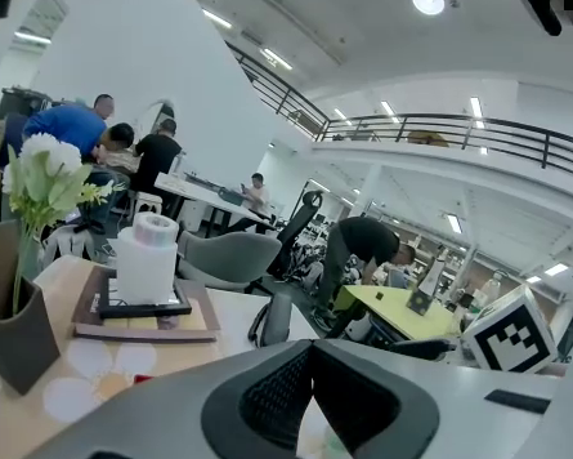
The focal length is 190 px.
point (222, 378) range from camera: 6.2 centimetres
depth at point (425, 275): 72.2 centimetres
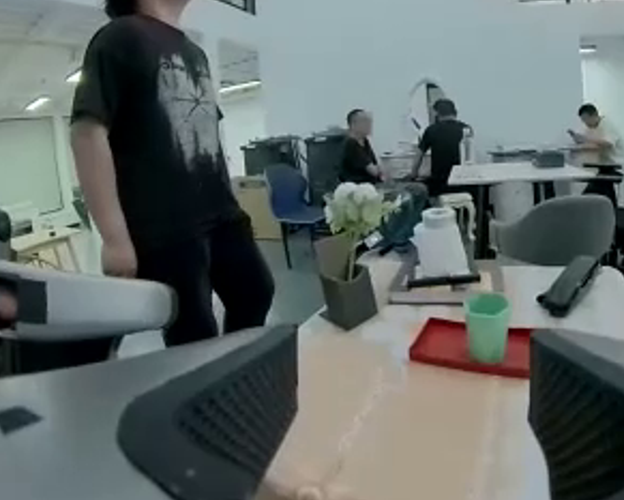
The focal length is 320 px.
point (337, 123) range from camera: 324.3 centimetres
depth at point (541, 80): 228.3 centimetres
